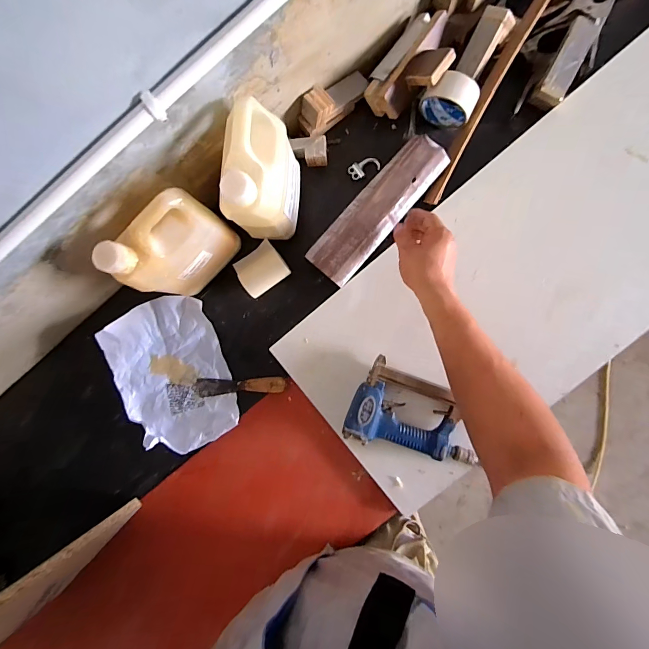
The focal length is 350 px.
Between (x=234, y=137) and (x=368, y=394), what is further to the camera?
(x=368, y=394)

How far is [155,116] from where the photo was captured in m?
0.382

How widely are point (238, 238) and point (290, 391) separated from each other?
29.3cm

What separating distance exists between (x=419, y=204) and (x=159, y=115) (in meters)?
0.420

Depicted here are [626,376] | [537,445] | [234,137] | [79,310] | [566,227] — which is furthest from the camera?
[626,376]

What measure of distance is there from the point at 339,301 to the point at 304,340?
94 mm

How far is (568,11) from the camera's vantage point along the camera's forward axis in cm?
58.4

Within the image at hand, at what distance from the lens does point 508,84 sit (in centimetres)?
60.1

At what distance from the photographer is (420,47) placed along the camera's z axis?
556mm

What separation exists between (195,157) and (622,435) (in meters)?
1.714

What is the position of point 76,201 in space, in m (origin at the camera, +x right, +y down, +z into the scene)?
(-0.310, -0.155, 0.428)

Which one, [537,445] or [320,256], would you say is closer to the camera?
[537,445]

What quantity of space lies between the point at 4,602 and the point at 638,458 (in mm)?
1821

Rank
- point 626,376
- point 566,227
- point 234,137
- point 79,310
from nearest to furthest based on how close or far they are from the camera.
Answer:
1. point 234,137
2. point 566,227
3. point 79,310
4. point 626,376

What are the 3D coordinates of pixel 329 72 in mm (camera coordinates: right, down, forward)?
(7, -423, 571)

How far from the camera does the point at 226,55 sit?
0.397m

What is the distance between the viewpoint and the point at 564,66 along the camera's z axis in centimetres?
56.4

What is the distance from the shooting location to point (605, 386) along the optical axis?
138.4cm

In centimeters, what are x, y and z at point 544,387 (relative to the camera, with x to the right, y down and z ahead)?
(36.3, 10.2, 60.4)

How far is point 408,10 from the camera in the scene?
571mm

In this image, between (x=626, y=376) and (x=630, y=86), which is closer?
(x=630, y=86)

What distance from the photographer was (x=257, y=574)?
2.156 feet

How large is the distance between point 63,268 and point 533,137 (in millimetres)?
797
